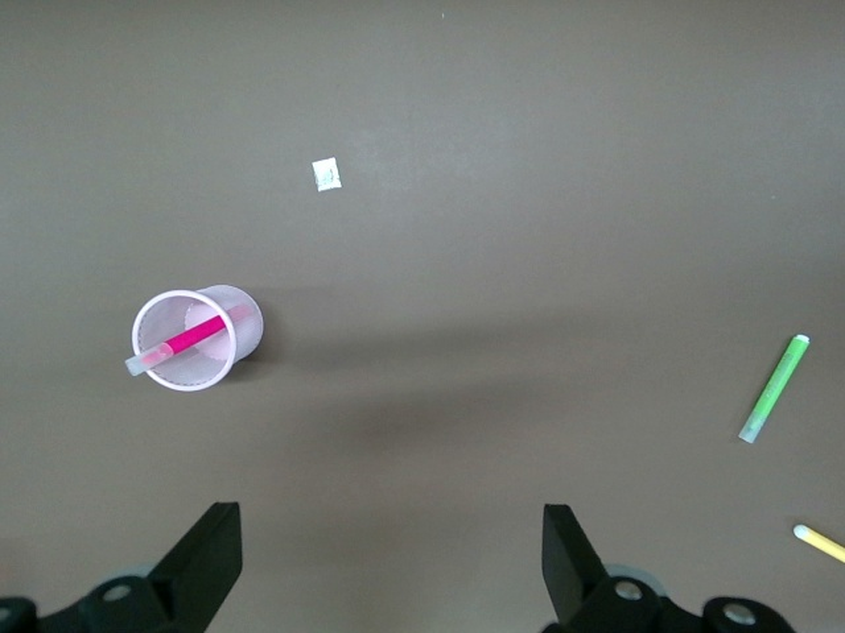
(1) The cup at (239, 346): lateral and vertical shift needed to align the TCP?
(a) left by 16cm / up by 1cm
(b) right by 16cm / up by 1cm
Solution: (a) left by 16cm / up by 1cm
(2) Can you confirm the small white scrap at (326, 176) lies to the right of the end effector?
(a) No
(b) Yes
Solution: (a) No
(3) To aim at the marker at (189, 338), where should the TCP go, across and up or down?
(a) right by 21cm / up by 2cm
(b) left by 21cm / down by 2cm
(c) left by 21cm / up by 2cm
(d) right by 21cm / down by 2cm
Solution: (c) left by 21cm / up by 2cm
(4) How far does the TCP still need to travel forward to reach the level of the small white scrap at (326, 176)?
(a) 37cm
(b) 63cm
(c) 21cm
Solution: (a) 37cm
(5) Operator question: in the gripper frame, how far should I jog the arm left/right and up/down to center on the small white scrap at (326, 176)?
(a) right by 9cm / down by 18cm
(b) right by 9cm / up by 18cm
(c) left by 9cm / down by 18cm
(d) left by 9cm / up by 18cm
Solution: (d) left by 9cm / up by 18cm
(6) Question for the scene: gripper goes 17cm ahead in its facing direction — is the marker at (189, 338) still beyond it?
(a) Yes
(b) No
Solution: (a) Yes
